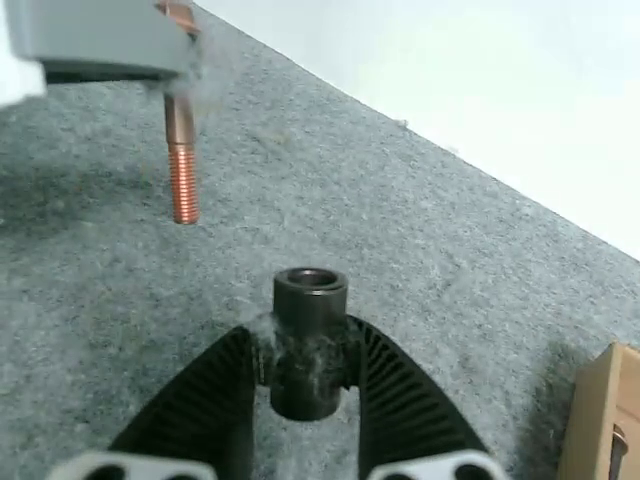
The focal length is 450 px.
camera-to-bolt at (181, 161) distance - 163 millimeters
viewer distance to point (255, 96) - 455 millimeters
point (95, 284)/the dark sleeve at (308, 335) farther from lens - point (95, 284)
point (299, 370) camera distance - 110 millimeters
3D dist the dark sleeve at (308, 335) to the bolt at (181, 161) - 89 millimeters
